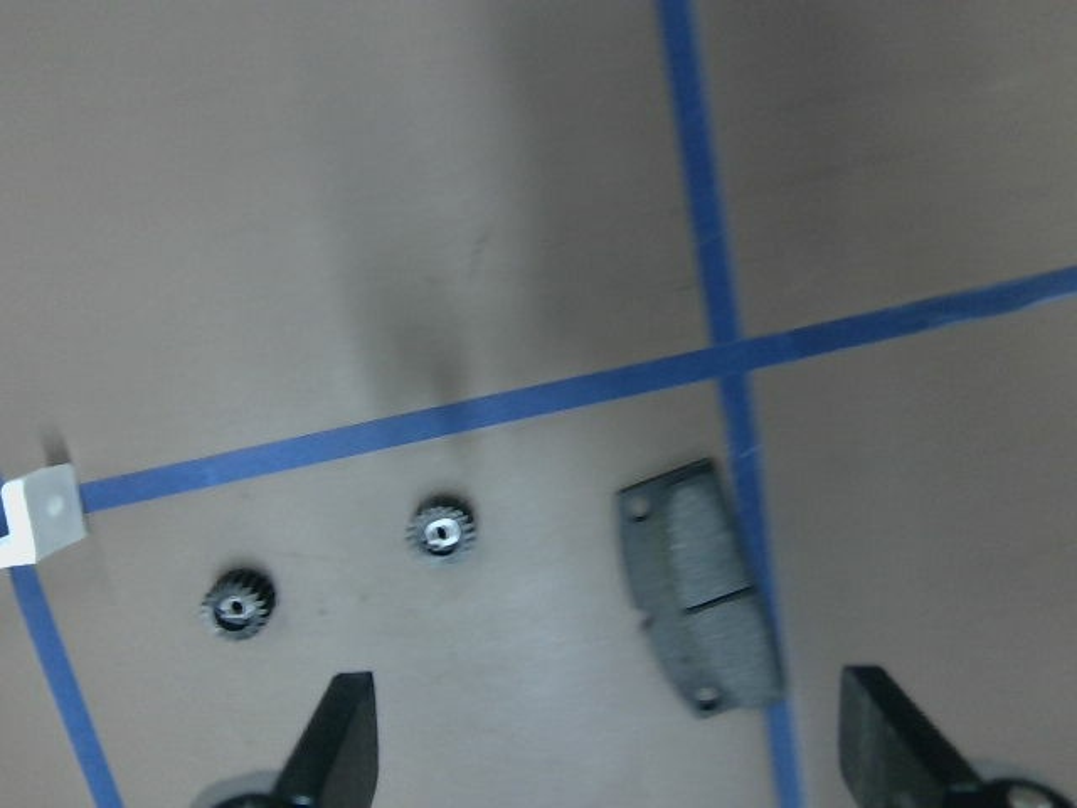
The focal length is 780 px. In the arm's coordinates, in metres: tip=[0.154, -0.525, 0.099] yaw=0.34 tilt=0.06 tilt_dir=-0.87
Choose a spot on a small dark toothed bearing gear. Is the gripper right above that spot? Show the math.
Small dark toothed bearing gear: pixel (238, 606)
Going straight down, the gripper lands at: (575, 528)
Error right in the picture: about -0.113 m
Error up in the picture: about -0.024 m
Picture right, in the arm's axes = (cos(yaw), sin(yaw)) = (cos(0.34), sin(0.34)) = (0.943, 0.333)
Picture up, in the arm's axes = (-sin(yaw), cos(yaw)) = (-0.333, 0.943)
Move = error right * picture right + error up * picture up = -0.113 * (0.943, 0.333) + (-0.024) * (-0.333, 0.943) = (-0.099, -0.060) m
Target = tip + move = (0.154, -0.525) + (-0.099, -0.060) = (0.055, -0.585) m
Distance to move = sqrt((-0.099)^2 + (-0.060)^2) = 0.116 m
Lined up (within 0.02 m)? 0.116 >= 0.02, so no
